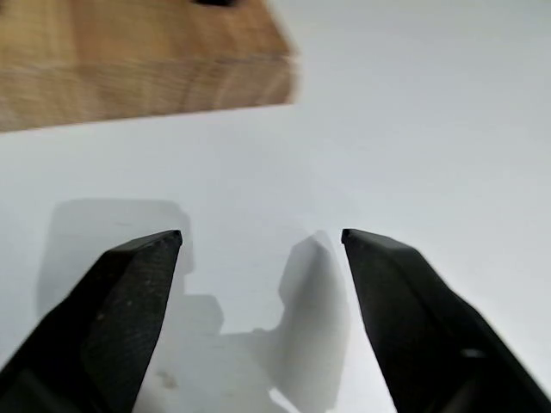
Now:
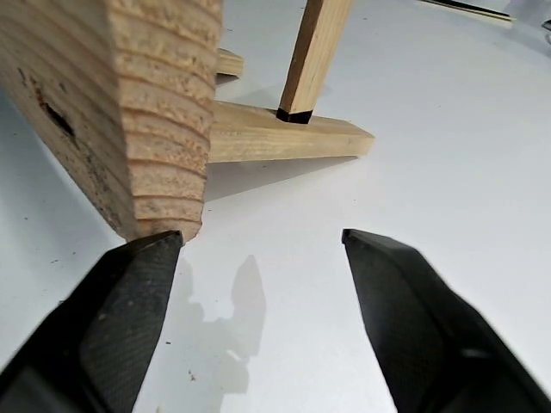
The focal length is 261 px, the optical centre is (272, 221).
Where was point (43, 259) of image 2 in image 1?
out of view
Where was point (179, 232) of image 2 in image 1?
on the gripper
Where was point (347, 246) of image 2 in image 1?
on the gripper
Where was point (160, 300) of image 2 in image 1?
on the gripper
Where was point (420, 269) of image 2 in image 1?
on the gripper
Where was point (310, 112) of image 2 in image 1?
out of view
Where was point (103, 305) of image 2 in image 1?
on the gripper
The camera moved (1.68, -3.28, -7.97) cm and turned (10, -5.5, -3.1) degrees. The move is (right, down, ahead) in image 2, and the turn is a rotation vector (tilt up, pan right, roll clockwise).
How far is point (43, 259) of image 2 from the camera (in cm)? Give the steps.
In image 1: out of view, so can't triangulate
Depth by eye ≈ 17.8 cm
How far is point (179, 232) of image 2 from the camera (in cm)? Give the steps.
In image 1: it moves with the camera, so can't triangulate
Depth by eye ≈ 9.6 cm
